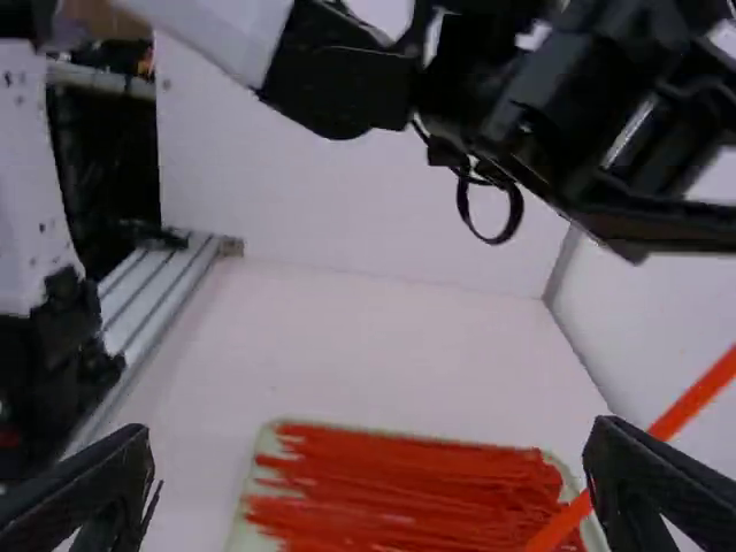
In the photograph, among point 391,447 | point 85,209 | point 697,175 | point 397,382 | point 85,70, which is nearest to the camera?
point 697,175

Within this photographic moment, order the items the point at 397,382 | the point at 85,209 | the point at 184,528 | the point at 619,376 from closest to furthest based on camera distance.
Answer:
the point at 184,528 → the point at 397,382 → the point at 619,376 → the point at 85,209

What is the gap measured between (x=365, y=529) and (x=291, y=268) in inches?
20.95

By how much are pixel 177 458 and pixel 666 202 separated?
19.45 inches

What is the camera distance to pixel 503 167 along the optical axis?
0.557 ft

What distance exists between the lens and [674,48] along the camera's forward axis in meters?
0.142

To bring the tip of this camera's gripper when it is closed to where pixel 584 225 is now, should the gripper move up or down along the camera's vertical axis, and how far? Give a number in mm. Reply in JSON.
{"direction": "up", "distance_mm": 55}

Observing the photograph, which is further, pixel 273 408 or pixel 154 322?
pixel 154 322

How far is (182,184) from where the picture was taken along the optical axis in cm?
81.5

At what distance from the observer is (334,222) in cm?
85.0

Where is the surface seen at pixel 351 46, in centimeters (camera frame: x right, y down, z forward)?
(-0.9, -11.2, 21.4)

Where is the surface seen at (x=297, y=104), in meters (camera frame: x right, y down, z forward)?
(-0.036, -0.089, 0.226)

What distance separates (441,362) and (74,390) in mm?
475

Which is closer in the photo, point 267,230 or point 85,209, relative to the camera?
point 267,230

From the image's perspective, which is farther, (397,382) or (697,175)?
(397,382)

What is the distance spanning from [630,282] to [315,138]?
0.568 meters

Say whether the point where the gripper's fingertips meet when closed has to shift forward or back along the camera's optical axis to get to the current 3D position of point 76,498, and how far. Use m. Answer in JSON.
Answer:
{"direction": "back", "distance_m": 0.024}

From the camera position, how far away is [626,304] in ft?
2.327

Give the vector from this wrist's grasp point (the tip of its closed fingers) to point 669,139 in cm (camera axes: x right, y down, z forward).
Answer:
(9.8, -8.1, 5.1)

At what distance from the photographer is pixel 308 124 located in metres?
0.229

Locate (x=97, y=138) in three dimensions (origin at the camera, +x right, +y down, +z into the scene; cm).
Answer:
(-103.2, -54.1, 169.4)

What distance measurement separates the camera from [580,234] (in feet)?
2.857

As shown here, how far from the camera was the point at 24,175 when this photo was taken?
0.311 metres

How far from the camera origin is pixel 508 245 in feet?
2.893

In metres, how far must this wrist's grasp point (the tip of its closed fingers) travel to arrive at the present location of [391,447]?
0.462

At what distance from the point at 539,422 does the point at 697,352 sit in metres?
0.215

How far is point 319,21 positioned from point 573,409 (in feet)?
2.057
